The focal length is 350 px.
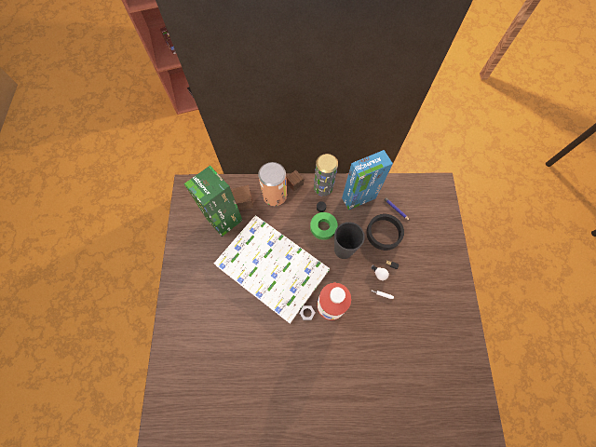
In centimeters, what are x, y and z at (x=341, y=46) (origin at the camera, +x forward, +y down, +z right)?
(99.9, -51.0, 12.5)

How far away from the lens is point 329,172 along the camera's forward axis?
0.82 meters

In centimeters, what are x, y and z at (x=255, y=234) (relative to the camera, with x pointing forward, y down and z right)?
(88.0, 2.7, -10.7)

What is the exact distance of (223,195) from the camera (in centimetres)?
74.6

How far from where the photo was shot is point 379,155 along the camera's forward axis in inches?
30.76

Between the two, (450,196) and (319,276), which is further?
(450,196)

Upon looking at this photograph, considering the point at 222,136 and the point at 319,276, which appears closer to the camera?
the point at 319,276

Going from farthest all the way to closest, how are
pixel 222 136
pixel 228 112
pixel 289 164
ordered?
pixel 289 164 > pixel 222 136 > pixel 228 112

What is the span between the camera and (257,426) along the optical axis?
0.74 metres

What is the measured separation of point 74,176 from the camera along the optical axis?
168.0 cm

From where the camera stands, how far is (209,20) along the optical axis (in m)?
0.92

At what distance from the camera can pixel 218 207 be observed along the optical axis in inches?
30.26

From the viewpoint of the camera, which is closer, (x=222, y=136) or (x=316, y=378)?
(x=316, y=378)

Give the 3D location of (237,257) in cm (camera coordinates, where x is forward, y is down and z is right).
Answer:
(85.7, 8.4, -14.8)

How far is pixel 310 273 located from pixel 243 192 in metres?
0.27

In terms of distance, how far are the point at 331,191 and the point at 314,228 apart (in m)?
0.12

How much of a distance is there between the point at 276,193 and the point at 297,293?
250 mm

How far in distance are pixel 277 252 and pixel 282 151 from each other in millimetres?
745

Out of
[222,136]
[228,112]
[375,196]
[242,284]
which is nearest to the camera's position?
[242,284]

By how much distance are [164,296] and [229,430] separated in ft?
1.10

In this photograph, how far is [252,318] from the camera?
2.705ft

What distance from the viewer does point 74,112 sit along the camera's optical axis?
1.82m

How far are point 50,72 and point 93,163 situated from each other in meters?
0.68
